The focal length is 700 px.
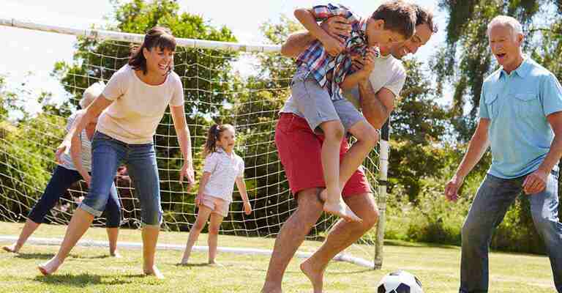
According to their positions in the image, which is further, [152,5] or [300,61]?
[152,5]

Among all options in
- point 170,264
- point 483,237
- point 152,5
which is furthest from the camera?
point 152,5

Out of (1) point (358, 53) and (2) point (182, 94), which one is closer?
(1) point (358, 53)

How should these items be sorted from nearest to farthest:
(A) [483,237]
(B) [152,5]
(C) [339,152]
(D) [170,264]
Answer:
(C) [339,152], (A) [483,237], (D) [170,264], (B) [152,5]

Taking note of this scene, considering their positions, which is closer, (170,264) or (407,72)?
(170,264)

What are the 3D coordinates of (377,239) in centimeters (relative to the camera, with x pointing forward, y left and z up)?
(771, -106, -102)

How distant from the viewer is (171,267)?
6.44 meters

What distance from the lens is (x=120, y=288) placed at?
4402 mm

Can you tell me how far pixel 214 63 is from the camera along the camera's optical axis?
11234mm

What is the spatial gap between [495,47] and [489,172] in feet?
2.60

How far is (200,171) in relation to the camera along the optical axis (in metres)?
13.9

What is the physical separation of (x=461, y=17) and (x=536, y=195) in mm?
17075

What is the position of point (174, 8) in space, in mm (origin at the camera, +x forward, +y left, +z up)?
(23516, 3557, 4609)

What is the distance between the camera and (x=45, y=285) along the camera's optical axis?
438cm

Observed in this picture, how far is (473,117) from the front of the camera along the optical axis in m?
20.6

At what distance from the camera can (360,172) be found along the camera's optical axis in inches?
166

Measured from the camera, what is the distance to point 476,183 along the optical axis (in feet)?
69.8

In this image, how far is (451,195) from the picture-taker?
189 inches

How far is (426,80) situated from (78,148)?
17.8m

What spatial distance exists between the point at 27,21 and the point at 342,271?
4.65 metres

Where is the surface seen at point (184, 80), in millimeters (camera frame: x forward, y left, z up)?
(11125, 1533, 1035)

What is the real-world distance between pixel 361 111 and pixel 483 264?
4.12 feet

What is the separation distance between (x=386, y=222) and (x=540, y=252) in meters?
4.28
